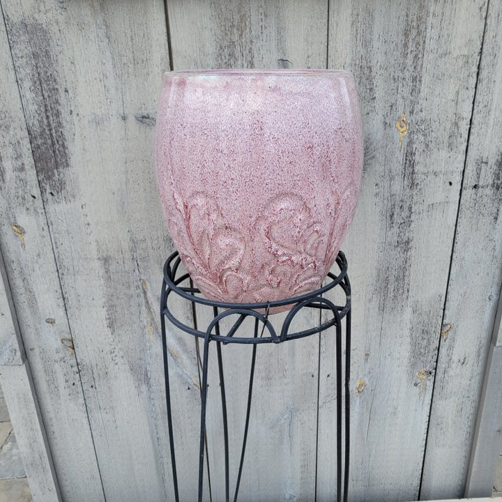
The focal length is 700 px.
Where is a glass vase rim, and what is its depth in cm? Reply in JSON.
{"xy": [259, 72], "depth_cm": 88.6}
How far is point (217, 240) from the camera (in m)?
0.890
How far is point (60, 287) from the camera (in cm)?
124.7
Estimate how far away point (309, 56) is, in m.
1.106
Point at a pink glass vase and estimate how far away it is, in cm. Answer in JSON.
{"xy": [258, 176], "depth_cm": 84.7}
